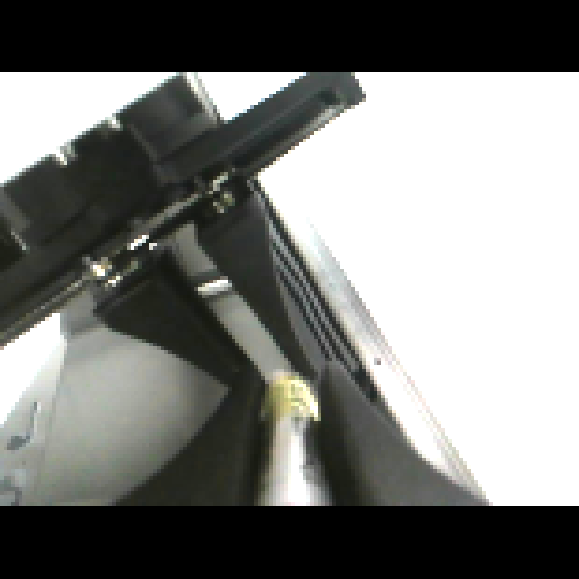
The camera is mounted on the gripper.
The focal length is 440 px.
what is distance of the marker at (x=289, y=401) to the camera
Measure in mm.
99

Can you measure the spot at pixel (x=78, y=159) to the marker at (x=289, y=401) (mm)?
79

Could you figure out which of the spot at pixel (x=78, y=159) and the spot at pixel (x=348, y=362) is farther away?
spot at pixel (x=348, y=362)

